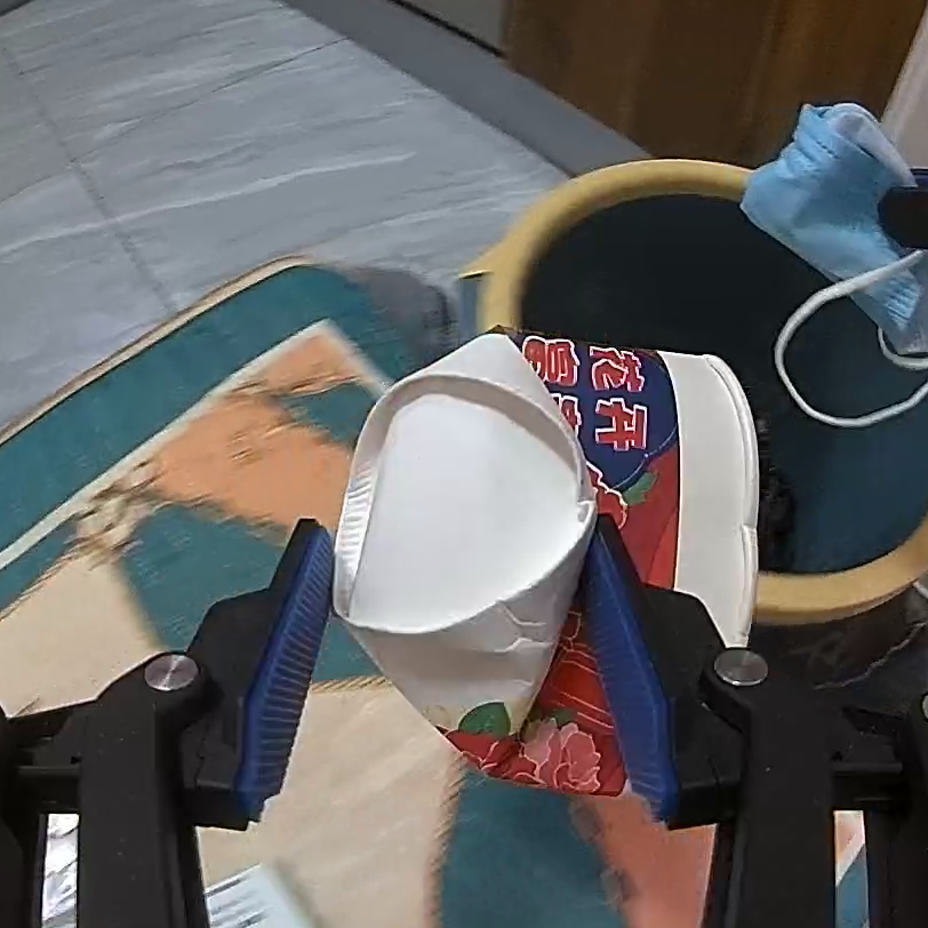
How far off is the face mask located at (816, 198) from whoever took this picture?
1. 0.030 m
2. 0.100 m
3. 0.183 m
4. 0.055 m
3
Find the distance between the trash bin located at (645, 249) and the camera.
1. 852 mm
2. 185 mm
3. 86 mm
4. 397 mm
4
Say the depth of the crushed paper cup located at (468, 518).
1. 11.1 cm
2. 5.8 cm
1
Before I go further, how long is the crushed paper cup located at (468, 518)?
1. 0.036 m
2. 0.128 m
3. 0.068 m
3
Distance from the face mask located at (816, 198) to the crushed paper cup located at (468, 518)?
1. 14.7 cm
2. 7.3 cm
1
